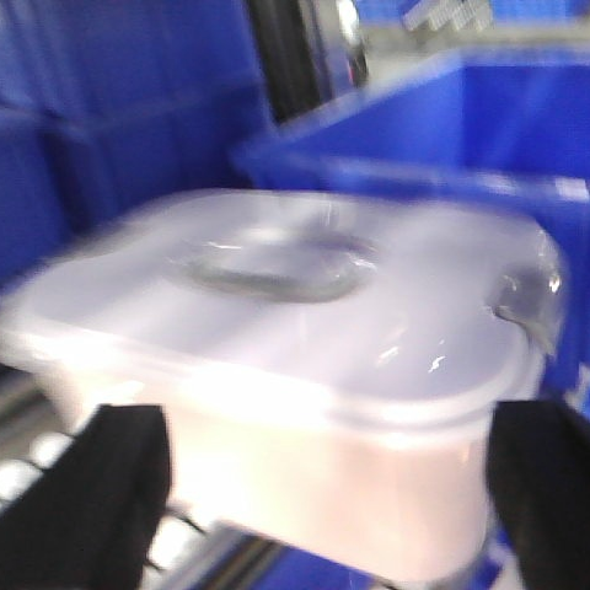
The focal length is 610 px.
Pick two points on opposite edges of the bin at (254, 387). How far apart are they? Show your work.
Physical span ≈ 24.0 cm
Edge pixels: (214, 523), (313, 193)
Span in pixels = sqrt((313 - 214)^2 + (523 - 193)^2) = 345 px
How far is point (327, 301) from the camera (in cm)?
32.1
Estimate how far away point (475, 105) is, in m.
0.832
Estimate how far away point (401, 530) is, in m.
0.291
